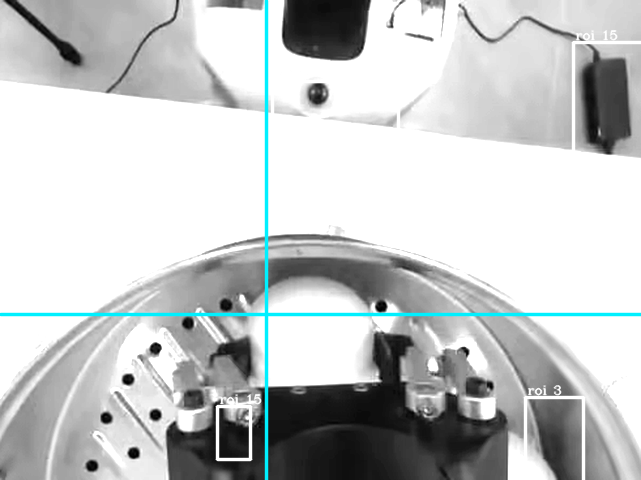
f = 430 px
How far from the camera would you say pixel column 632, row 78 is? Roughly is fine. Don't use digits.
Forty-nine inches
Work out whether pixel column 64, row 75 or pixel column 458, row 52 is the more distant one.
Pixel column 458, row 52
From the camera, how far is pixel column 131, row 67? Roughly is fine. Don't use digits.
Forty inches
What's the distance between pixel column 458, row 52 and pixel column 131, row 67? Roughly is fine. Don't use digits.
Thirty-three inches
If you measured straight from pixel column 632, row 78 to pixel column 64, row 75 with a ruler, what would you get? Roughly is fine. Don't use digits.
Fifty-nine inches
